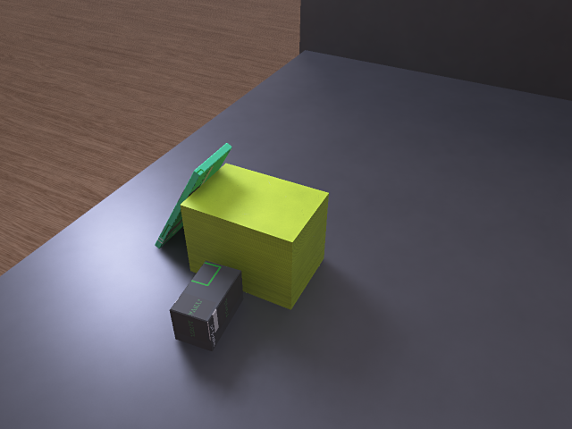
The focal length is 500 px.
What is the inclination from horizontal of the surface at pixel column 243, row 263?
90°
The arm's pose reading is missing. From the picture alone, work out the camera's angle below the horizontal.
38°
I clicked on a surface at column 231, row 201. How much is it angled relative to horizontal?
0°
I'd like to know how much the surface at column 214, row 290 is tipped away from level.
0°
